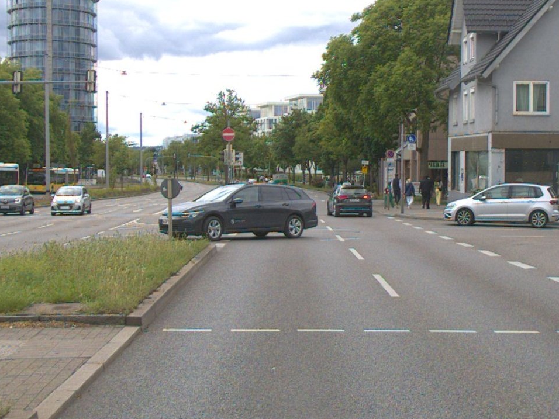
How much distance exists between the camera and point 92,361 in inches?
311

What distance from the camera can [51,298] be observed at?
1074 cm

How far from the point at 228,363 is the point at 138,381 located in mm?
933

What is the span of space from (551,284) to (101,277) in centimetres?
734

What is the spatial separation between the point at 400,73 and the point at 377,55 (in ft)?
10.7

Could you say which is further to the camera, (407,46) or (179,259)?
(407,46)

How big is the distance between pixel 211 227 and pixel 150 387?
676 inches

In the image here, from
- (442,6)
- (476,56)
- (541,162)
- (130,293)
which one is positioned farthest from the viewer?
(442,6)

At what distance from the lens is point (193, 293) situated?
13034 mm

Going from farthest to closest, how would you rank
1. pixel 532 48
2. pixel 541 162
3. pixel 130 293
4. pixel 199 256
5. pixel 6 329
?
pixel 541 162
pixel 532 48
pixel 199 256
pixel 130 293
pixel 6 329

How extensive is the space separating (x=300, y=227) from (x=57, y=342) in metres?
17.6

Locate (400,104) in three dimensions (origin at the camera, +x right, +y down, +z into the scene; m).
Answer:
(7.54, -6.23, 58.31)

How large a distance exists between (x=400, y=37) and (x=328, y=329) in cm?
5164

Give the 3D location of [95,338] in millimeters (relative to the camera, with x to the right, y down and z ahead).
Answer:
(-1763, 1170, 9149)

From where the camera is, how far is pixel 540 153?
1970 inches

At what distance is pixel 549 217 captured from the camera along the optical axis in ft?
112

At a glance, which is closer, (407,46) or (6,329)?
(6,329)

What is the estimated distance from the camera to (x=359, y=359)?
8352 mm

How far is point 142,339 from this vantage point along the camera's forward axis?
364 inches

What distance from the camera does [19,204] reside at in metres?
50.2

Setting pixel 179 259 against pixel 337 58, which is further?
pixel 337 58

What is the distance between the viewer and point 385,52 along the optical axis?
60681 mm

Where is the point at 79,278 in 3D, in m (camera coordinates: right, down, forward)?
(-2.46, 0.81, 11.81)
